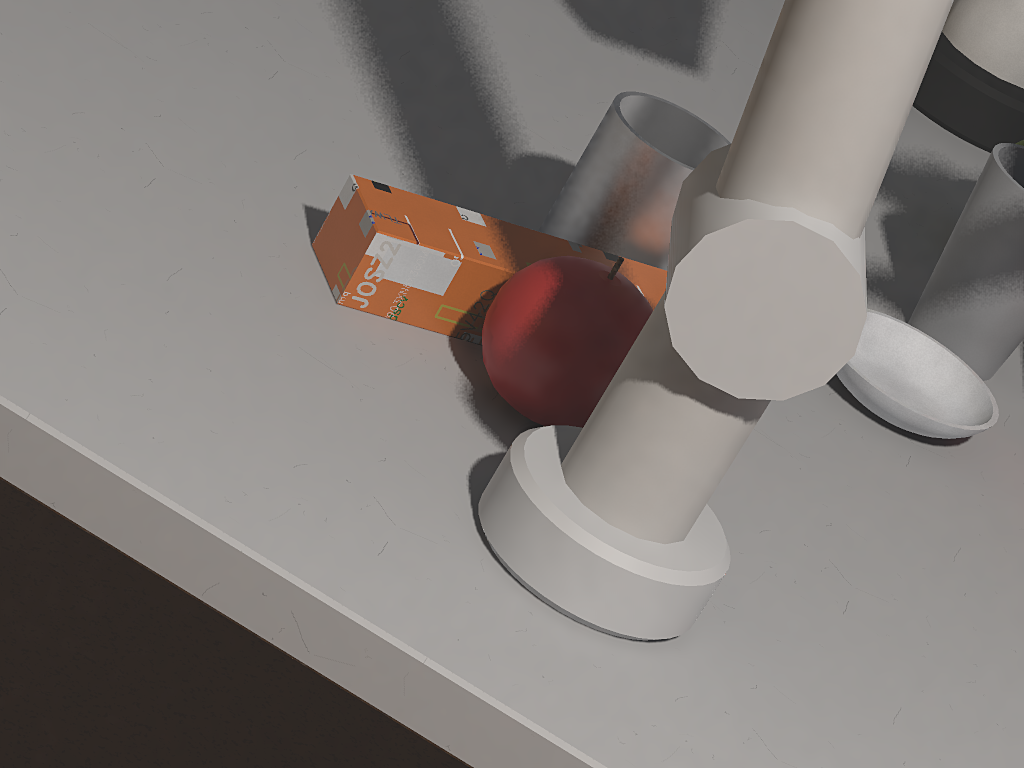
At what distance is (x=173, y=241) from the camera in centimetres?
156.0

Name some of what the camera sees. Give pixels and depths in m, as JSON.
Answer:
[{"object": "bowl", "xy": [916, 381], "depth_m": 1.804}]

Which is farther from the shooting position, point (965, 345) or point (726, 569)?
point (965, 345)

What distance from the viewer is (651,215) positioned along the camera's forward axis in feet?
5.493

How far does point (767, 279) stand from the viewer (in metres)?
1.397

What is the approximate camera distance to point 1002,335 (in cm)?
183.9

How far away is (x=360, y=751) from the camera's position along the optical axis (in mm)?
2517

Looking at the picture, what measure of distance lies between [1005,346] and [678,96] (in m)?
0.242

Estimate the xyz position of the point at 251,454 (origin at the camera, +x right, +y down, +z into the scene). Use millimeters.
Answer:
(-99, 27, 1444)

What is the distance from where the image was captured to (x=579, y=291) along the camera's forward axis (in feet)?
5.086

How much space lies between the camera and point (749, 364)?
141.2 centimetres

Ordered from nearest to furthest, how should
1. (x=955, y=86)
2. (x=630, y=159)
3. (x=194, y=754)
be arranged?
(x=630, y=159) < (x=955, y=86) < (x=194, y=754)

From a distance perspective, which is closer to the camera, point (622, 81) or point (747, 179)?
point (747, 179)

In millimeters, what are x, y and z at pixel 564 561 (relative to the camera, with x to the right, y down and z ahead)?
(20, 68, 1448)

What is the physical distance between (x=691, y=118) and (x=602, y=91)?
21.8cm

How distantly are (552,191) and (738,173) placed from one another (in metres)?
0.393

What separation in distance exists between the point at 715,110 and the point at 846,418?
297 millimetres

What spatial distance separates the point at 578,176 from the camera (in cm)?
169.3
